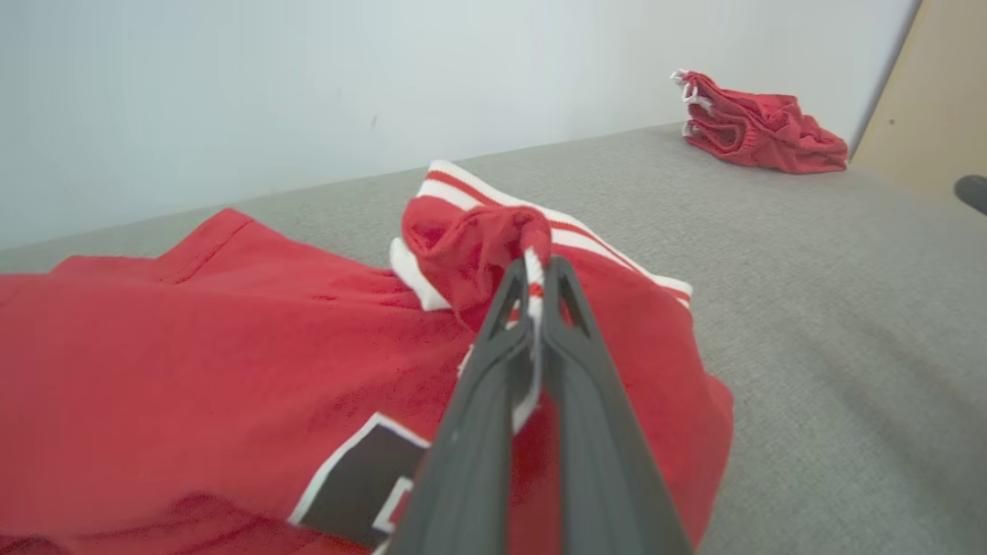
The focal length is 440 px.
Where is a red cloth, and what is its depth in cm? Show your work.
Position in the image: (753, 128)
Edge pixels: (689, 111), (847, 150)
Span in pixels = sqrt((847 - 689)^2 + (150 - 111)^2) = 163 px
Real span ≈ 16.9 cm
Distance = focal length * real span / span in pixels = 440 * 16.9 / 163 = 45.6 cm
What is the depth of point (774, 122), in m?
0.421
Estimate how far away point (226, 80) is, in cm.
43.5
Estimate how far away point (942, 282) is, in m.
0.326
